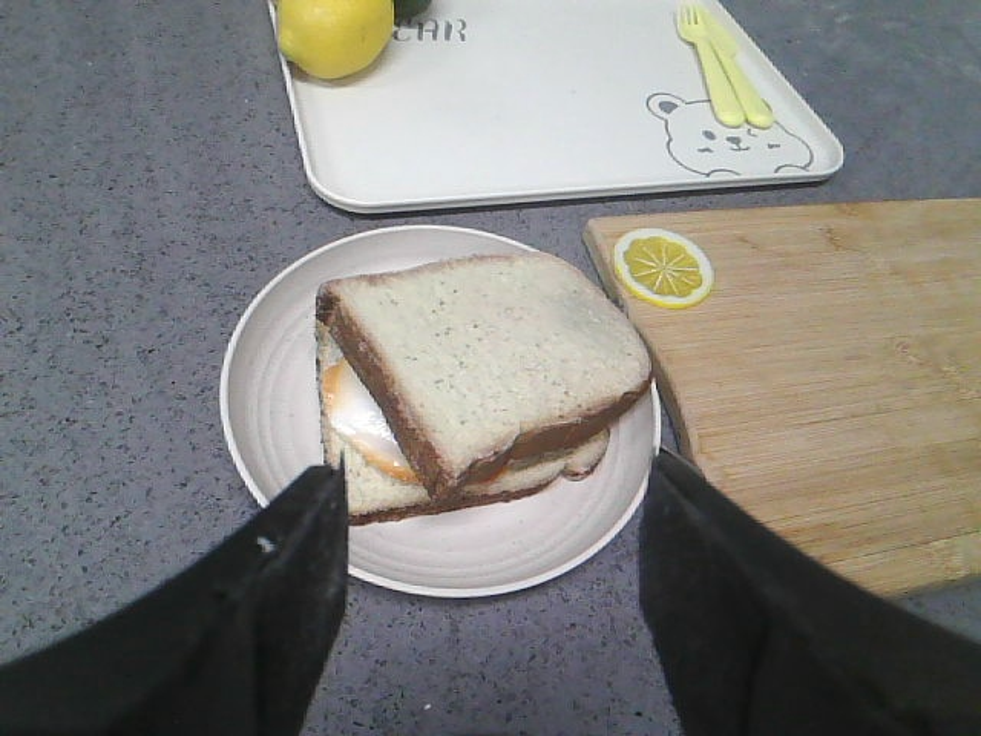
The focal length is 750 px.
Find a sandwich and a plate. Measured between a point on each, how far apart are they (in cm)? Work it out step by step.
Sandwich: at (479, 376), depth ~ 31.1 cm
Plate: at (498, 548), depth ~ 32.1 cm
Gap across the image ~ 7.4 cm
Depth gap = 32.1 - 31.1 = 1.0 cm
Straight-line distance = sqrt(gap across the image**2 + depth gap**2) = sqrt(7.4**2 + 1.0**2) = 7.5 cm
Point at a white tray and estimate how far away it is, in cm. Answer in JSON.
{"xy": [501, 100], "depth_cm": 52.4}
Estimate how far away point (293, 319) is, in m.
0.368
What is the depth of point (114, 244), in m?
0.390
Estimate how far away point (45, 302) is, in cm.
36.2
